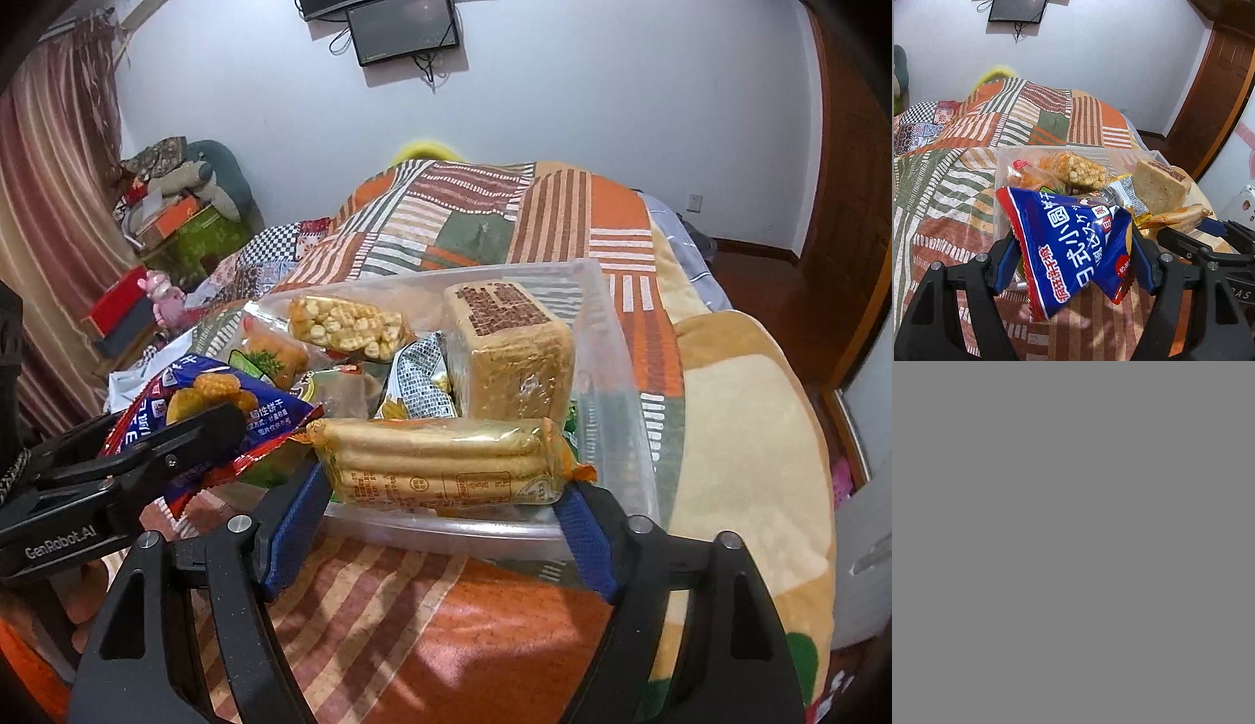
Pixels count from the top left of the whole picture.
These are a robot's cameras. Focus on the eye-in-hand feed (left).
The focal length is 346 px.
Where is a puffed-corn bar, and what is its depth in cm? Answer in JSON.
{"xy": [349, 329], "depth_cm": 20.2}
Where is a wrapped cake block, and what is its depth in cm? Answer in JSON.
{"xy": [513, 357], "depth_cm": 11.0}
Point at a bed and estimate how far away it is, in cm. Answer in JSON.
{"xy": [502, 629], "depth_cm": 12.5}
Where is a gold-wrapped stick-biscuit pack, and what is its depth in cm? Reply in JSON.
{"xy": [441, 463], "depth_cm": 10.0}
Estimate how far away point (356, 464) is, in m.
0.101
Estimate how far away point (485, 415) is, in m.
0.116
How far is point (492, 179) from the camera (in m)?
0.583
